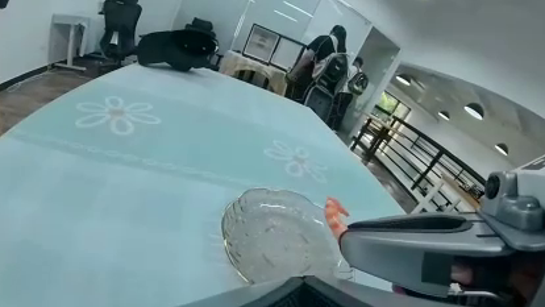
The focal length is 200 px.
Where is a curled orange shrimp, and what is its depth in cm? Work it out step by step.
Pixel: (335, 208)
Edges: (337, 200), (337, 240)
Size in pixels = 240 - 200 = 40 px
Actual size: about 3.3 cm
Depth = focal length * actual size / size in pixels = 200 * 3.3 / 40 = 16.5 cm
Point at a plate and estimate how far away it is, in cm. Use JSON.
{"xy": [278, 237], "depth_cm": 21.8}
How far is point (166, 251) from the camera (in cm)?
15.6
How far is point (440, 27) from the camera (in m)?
2.77
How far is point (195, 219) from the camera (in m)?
0.20
